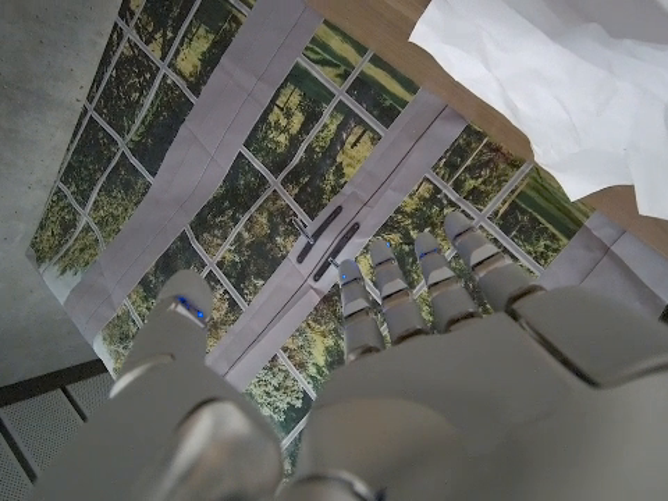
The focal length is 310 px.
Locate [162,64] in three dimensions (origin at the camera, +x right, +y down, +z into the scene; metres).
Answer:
(-0.380, -0.384, 0.762)

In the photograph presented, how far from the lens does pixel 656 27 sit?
0.155m

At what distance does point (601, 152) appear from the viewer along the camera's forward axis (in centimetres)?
27.2

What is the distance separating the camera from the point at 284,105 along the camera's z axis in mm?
632

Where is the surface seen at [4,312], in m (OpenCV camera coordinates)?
(-1.057, 0.188, 1.150)

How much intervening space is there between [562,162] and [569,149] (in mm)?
26

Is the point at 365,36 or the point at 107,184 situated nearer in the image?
the point at 365,36

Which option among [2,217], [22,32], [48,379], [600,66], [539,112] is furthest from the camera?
[48,379]

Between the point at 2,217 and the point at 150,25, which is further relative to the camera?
the point at 2,217

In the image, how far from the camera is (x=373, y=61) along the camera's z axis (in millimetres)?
563

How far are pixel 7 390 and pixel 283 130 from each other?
57.98 inches

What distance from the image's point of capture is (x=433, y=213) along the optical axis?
49.7 centimetres

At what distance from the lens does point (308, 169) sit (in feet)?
1.978

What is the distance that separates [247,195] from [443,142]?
0.391 meters

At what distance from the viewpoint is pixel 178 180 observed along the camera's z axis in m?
0.746

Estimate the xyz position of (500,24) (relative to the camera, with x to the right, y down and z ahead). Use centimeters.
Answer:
(13.2, -16.4, 23.4)

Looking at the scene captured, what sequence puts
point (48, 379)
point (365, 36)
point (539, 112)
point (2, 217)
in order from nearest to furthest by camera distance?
point (539, 112) → point (365, 36) → point (2, 217) → point (48, 379)

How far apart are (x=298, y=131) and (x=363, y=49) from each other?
0.182 metres

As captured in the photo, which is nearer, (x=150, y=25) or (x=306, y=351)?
(x=306, y=351)

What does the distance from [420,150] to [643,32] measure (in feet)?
1.190

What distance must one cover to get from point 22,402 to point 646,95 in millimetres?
1869

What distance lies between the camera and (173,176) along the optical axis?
752mm

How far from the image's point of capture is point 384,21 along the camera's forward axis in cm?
42.6
